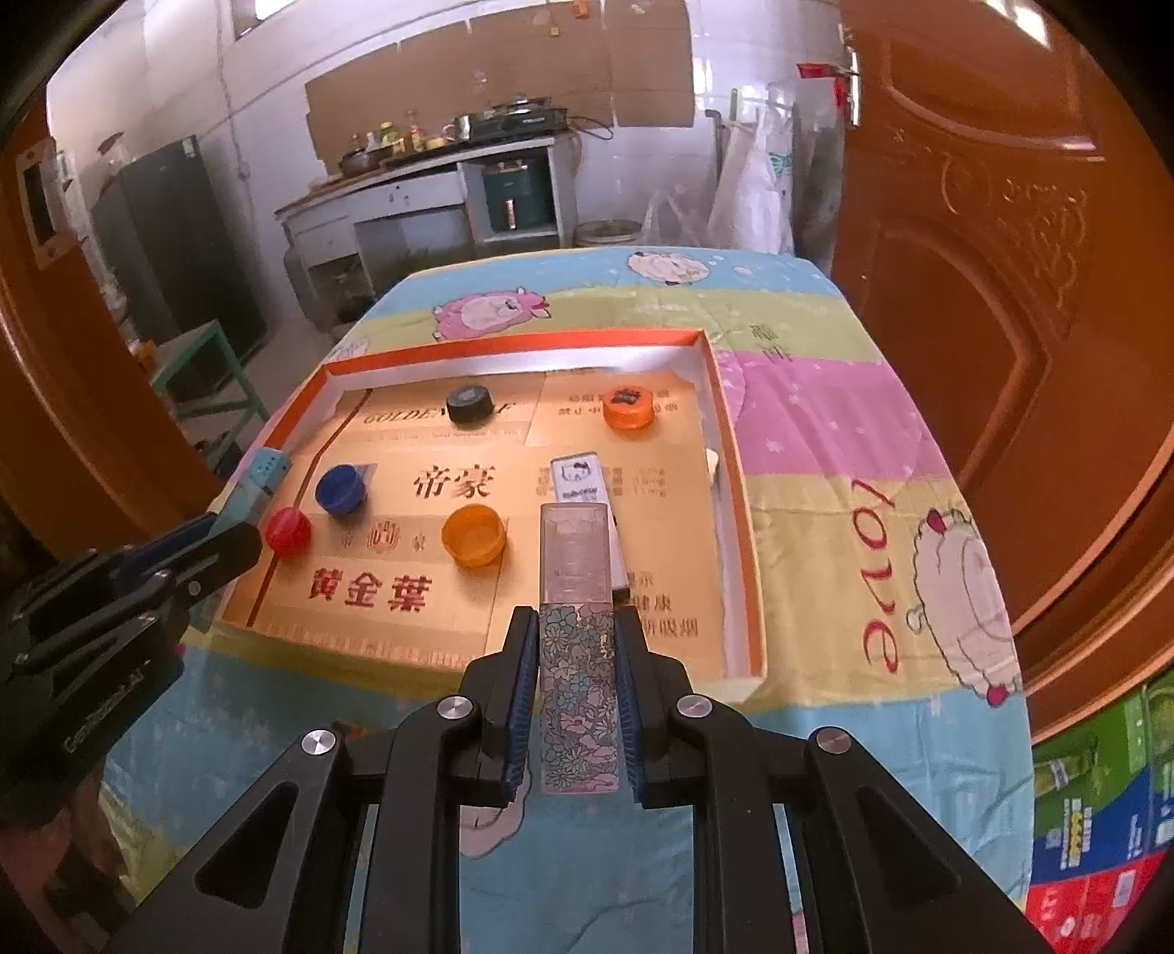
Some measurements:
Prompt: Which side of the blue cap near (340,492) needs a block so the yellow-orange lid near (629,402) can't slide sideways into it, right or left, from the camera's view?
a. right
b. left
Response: a

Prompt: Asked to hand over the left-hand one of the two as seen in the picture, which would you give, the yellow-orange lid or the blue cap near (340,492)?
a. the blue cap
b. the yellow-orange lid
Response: a

